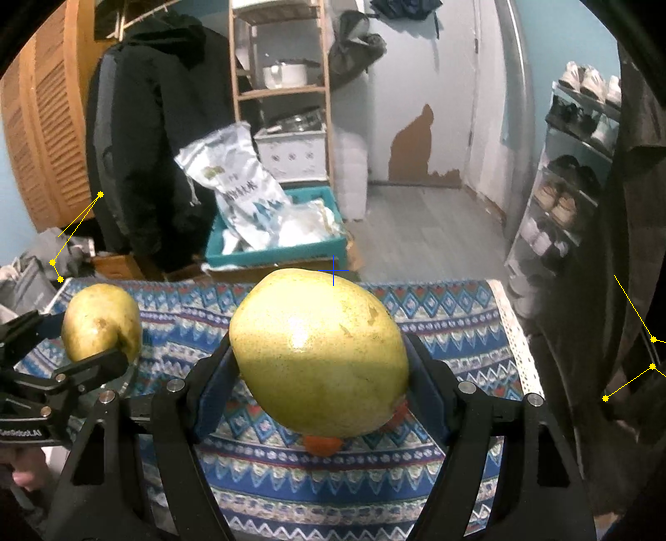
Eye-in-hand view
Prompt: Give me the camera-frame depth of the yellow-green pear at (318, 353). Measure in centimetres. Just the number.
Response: 8

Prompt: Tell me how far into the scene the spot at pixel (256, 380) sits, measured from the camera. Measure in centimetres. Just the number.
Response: 8

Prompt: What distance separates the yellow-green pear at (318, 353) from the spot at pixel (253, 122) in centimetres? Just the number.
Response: 103

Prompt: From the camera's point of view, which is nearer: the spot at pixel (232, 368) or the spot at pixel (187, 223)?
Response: spot at pixel (232, 368)

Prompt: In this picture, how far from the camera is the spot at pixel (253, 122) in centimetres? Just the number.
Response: 87

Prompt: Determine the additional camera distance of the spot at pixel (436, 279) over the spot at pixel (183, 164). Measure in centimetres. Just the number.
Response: 46

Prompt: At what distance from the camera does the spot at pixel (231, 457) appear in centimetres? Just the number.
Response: 25

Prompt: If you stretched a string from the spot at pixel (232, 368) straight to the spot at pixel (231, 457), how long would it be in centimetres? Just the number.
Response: 27

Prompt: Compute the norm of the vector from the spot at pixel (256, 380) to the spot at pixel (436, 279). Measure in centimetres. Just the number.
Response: 102

